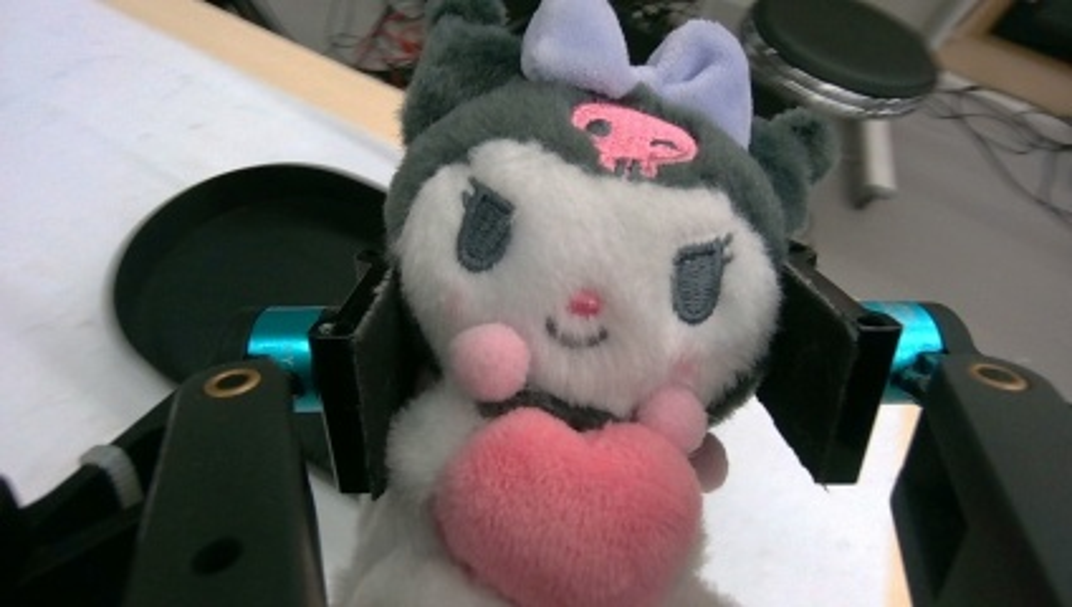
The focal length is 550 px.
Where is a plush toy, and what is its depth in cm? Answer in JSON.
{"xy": [597, 196], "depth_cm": 8.0}
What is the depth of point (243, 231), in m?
0.332
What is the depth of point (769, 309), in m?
0.090
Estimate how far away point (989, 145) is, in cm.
180.9
